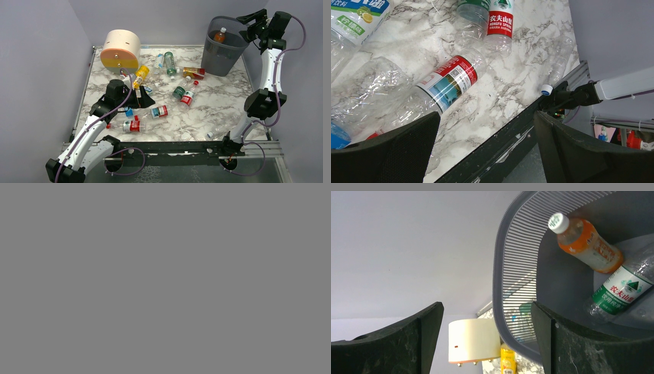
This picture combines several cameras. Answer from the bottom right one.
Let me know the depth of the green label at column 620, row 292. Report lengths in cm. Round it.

33 cm

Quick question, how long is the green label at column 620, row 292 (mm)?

88 mm

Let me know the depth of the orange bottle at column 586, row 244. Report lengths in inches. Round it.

12 in

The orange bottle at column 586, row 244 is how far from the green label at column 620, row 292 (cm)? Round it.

13 cm

